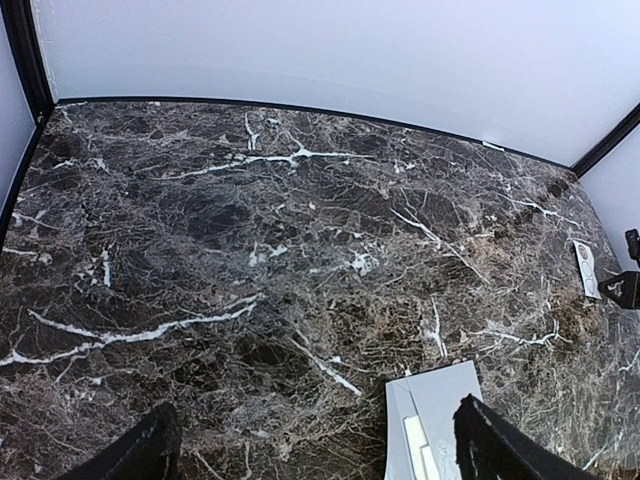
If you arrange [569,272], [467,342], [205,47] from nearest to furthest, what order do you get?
[467,342] → [205,47] → [569,272]

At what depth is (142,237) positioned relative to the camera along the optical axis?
0.316 metres

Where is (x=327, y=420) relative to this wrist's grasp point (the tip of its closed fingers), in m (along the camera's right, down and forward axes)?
(0.012, 0.107, 0.189)

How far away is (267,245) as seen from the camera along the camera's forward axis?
1.157 feet

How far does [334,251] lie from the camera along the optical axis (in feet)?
1.221

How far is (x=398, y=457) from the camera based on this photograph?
0.902ft

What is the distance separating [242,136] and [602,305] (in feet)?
2.275

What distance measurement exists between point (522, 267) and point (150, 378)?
0.504 metres

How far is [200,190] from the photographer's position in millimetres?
362

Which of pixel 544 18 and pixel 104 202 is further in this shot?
pixel 544 18

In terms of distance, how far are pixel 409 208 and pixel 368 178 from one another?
67mm

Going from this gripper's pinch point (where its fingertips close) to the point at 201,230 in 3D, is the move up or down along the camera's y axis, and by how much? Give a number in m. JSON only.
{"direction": "up", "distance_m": 0.065}

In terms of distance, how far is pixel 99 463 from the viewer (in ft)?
0.183

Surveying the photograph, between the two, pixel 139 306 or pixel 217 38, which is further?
pixel 217 38

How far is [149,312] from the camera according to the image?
0.284 metres

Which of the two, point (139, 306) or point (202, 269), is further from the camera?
point (202, 269)

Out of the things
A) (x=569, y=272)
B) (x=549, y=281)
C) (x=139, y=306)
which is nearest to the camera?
(x=139, y=306)

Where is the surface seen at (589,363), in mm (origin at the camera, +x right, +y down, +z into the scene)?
(450, 197, 403)

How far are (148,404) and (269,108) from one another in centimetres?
39.9

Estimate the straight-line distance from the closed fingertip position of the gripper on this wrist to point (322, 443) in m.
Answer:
0.216

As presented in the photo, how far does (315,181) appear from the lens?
0.414 m

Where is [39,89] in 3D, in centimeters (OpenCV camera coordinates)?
(-38.8, -21.7, 34.9)

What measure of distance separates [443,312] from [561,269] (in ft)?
0.994

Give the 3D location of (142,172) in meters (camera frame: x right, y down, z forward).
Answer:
(-0.191, -0.078, 0.352)

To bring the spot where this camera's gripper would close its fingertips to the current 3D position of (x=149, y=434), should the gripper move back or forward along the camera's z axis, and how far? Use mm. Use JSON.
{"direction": "back", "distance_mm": 19}

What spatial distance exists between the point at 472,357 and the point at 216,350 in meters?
0.282

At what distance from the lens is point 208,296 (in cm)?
30.8
